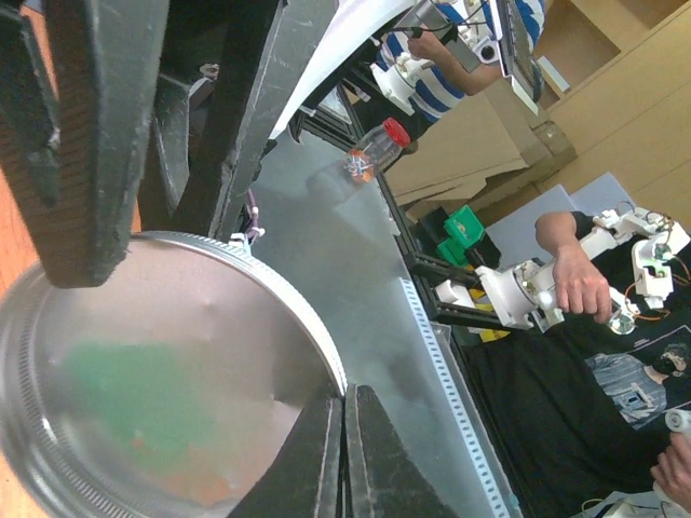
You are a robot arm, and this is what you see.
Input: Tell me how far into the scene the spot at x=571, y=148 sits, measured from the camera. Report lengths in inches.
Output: 110.9 inches
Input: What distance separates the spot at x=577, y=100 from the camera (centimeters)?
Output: 292.9 centimeters
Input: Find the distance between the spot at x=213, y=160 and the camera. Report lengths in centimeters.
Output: 9.6 centimeters
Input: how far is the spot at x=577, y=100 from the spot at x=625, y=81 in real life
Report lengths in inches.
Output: 11.5 inches
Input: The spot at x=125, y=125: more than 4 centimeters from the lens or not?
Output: yes
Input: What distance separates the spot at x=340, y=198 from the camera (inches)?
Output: 31.4 inches
